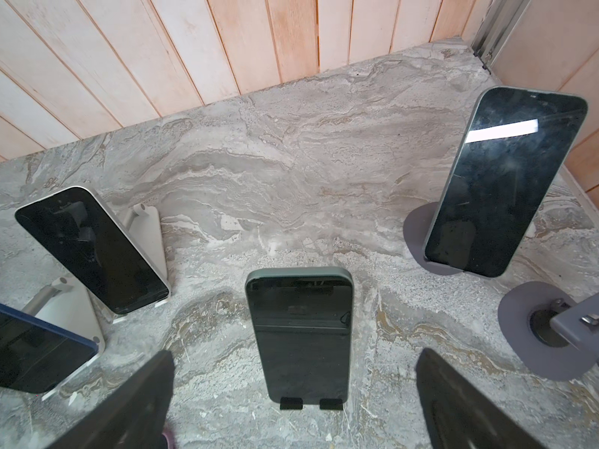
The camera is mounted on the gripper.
- Could you work out the distance between the spot at pixel <485, 247> and the black phone stand @ <290, 404>? [millimeters]
- 223 millimeters
- How far from the camera would you say the black phone stand @ <290, 404> is? [millimeters]
- 235 millimeters
- Which one is more distant from the lens: the spot at pixel <572, 14> or the spot at pixel <515, 342>?
- the spot at pixel <572, 14>
- the depth at the spot at pixel <593, 115>? [millimeters]
- 331 millimeters
- What depth would a depth sensor at the camera report for the spot at pixel <485, 247>? [millimeters]
- 232 millimeters
- Work out how far the spot at pixel <550, 104> is from the camera's viewpoint. [millimeters]
- 188 millimeters
